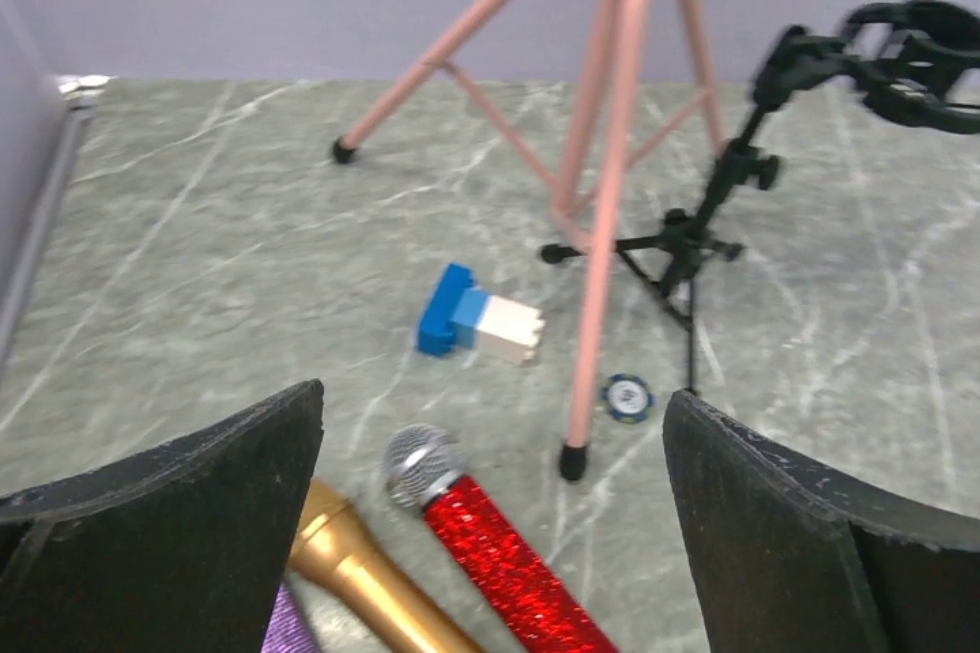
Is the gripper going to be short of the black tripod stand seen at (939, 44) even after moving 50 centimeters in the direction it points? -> nope
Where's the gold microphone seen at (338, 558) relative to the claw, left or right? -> left
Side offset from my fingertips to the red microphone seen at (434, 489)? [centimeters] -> 4.1 to the left
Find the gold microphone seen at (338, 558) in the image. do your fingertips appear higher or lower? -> higher
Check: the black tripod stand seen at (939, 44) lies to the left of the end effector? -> nope
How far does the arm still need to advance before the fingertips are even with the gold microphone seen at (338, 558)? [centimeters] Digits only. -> 2.2
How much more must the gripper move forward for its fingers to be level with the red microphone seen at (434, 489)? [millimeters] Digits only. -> 63
